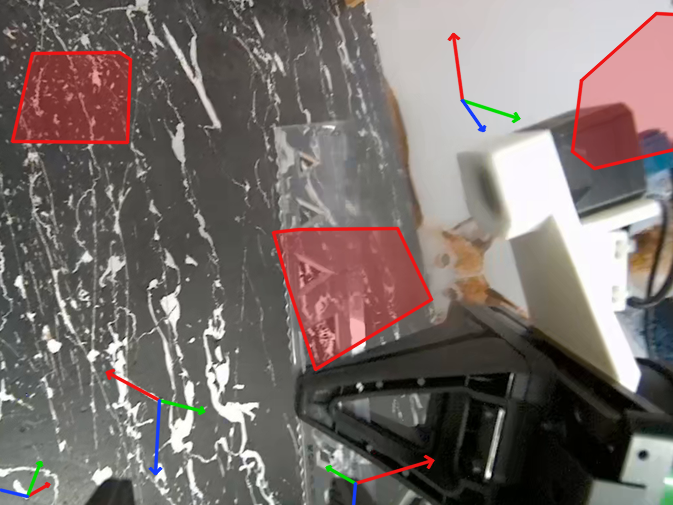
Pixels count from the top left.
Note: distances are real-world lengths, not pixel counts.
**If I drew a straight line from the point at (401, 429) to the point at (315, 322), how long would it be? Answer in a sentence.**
In the real scene, the point at (401, 429) and the point at (315, 322) are separated by 203 millimeters, point to point.

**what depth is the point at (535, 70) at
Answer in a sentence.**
The estimated depth of the point at (535, 70) from the camera is 597 millimeters.

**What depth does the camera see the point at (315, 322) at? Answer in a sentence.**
The range from the camera to the point at (315, 322) is 412 millimeters.

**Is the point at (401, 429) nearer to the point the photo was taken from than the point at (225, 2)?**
yep

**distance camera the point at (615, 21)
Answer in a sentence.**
In camera coordinates, the point at (615, 21) has a depth of 561 millimeters.

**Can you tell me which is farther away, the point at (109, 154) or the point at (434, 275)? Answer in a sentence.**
Of the two, the point at (109, 154) and the point at (434, 275), the farther is the point at (434, 275).

